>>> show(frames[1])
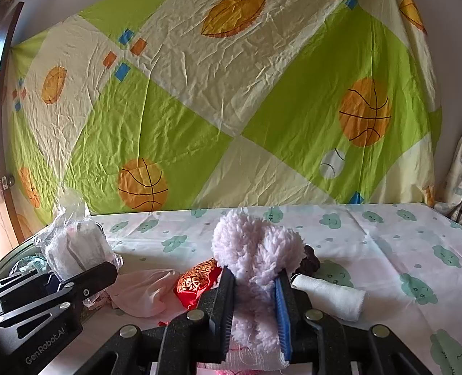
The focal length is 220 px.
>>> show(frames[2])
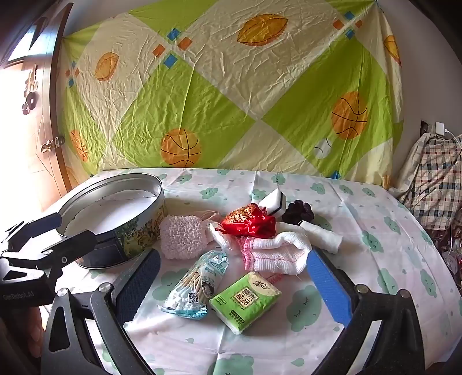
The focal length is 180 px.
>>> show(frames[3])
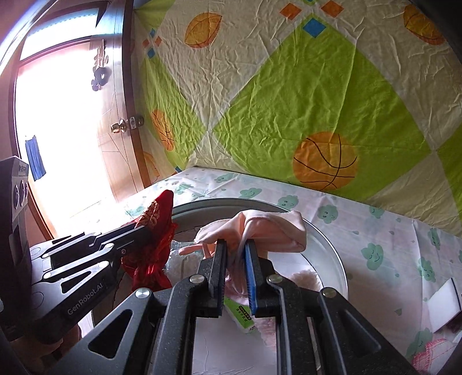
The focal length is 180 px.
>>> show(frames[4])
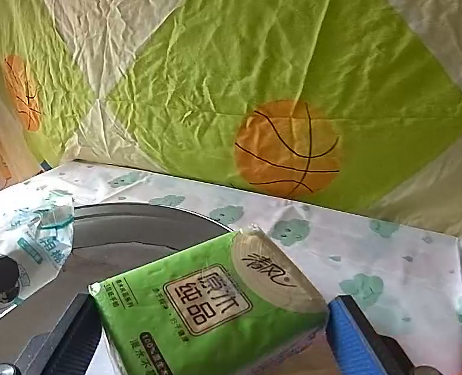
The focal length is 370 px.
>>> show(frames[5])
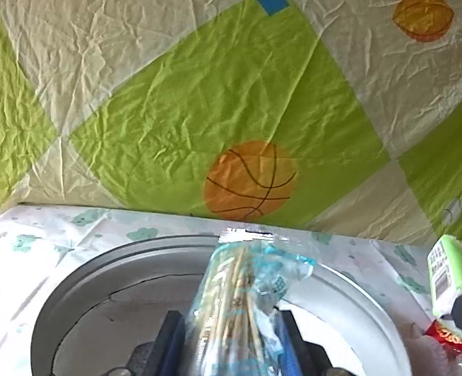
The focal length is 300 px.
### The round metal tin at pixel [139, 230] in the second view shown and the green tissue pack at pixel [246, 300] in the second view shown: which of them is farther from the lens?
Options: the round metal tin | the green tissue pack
the round metal tin

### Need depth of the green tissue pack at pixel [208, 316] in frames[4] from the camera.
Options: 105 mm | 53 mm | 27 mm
105 mm

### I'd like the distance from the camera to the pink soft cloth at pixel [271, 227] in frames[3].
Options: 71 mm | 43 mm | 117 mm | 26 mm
117 mm

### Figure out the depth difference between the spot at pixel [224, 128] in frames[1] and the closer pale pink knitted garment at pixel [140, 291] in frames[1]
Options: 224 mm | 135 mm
224 mm

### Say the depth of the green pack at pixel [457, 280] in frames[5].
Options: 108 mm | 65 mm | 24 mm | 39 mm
108 mm

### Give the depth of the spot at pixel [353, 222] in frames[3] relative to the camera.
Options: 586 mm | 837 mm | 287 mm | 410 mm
287 mm

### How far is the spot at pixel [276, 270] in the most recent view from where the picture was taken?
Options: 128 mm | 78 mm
128 mm

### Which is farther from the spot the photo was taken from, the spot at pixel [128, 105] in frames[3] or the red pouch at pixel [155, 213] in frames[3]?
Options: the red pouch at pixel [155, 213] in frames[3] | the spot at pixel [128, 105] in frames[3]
the spot at pixel [128, 105] in frames[3]

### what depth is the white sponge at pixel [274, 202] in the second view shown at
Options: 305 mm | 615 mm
305 mm

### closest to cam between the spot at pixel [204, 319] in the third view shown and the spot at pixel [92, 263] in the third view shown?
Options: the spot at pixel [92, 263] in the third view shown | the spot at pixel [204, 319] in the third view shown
the spot at pixel [92, 263] in the third view shown

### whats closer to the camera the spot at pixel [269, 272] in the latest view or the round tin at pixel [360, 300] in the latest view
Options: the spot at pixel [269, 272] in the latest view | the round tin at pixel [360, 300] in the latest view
the spot at pixel [269, 272] in the latest view

